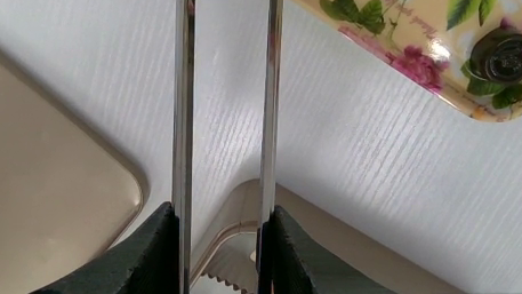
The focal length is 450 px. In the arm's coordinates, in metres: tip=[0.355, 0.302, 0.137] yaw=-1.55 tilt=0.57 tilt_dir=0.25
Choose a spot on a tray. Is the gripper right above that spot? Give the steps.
Tray: at (400, 5)
Where the gripper would land: (255, 125)
Offset right in the image ≈ 0.072 m
Offset up in the image ≈ 0.067 m
Image right, in the arm's axes = (cos(yaw), sin(yaw)) = (cos(-1.55), sin(-1.55)) = (0.021, -1.000)
Image up, in the arm's axes = (-sin(yaw), cos(yaw)) = (1.000, 0.021)
Move = offset right * image right + offset up * image up = 0.072 * (0.021, -1.000) + 0.067 * (1.000, 0.021) = (0.069, -0.071) m
Goal = tip + move = (0.355, 0.302) + (0.069, -0.071) = (0.424, 0.231) m
Length of the move = sqrt(0.069^2 + (-0.071)^2) = 0.099 m
Lined up (within 0.02 m)? 0.099 >= 0.02, so no
